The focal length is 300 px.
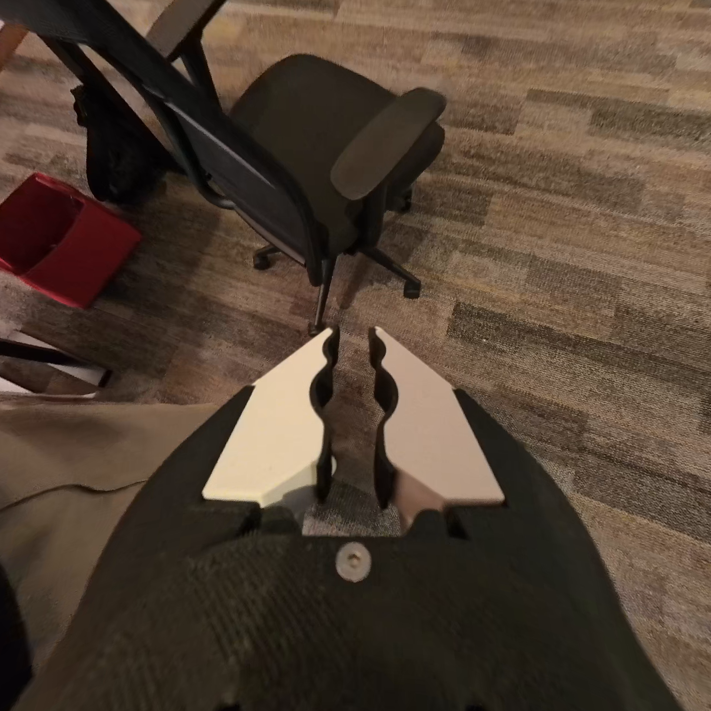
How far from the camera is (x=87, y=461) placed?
12.66 inches

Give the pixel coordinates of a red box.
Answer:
(57, 238)

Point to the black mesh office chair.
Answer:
[307, 146]

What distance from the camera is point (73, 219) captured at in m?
1.338

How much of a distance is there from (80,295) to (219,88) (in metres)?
1.221

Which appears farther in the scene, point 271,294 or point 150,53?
point 271,294

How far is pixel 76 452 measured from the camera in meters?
0.323

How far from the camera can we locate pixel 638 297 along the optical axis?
1.020m

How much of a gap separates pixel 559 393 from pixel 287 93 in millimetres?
1185

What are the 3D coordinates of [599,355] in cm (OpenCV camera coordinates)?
(81.8, -0.1, 99.9)

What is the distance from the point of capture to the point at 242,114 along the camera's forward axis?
2.498 ft

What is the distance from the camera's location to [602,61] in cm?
123.7

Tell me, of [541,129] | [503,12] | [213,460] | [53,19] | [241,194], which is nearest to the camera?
[213,460]

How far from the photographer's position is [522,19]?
4.396ft

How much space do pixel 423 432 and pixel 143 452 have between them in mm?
436

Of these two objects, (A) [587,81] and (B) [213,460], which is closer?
(B) [213,460]

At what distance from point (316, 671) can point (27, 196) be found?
1.894 metres

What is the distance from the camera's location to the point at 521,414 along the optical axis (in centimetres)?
99.5

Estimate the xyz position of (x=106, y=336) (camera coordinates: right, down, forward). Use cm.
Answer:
(-107.9, -8.1, 129.0)
